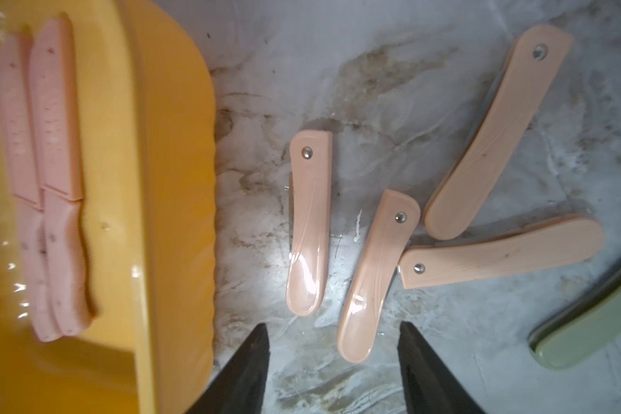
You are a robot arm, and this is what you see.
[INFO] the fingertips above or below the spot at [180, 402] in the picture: above
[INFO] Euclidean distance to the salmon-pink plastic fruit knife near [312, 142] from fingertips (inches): 3
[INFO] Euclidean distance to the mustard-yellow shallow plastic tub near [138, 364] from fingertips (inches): 3
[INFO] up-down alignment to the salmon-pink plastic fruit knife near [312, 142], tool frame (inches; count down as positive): -2
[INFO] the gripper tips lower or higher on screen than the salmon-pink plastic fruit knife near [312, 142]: lower
